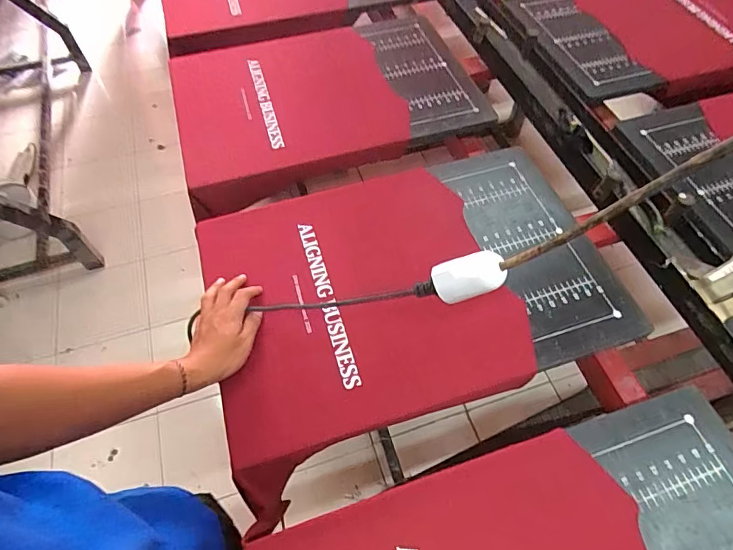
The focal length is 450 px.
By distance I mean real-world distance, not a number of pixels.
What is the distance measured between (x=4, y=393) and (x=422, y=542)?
440mm

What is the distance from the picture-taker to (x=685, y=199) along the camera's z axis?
71.0cm

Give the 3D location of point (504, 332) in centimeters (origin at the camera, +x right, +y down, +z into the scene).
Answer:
(19.7, 8.2, 64.9)

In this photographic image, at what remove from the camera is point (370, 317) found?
659 mm

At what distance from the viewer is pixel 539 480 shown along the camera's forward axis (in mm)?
534

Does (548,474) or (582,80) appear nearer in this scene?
(548,474)

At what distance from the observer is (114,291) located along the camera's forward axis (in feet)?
6.08

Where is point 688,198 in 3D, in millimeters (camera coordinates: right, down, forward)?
(505, -121, 712)

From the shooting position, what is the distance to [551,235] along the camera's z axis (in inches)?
29.19

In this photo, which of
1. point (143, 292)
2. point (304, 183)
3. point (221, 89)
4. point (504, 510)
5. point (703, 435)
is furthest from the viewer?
point (143, 292)

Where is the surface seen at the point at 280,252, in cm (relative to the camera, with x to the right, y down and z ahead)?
(-13.8, -3.6, 72.8)

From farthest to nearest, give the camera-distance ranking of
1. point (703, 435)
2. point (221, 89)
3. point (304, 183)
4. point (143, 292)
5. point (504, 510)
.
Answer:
point (143, 292) → point (221, 89) → point (304, 183) → point (703, 435) → point (504, 510)

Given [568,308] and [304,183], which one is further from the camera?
[304,183]

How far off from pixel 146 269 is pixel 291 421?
152.4cm

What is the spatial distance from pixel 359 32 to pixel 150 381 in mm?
970

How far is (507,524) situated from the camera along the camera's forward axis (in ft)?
1.69

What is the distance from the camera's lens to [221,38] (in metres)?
1.14

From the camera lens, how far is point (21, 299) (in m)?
1.77

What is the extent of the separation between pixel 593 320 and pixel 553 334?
2.60 inches

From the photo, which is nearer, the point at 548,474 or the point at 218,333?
the point at 548,474

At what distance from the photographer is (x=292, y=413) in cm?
58.9

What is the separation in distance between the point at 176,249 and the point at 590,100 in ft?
5.23

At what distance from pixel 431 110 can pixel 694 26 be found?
96.7 cm
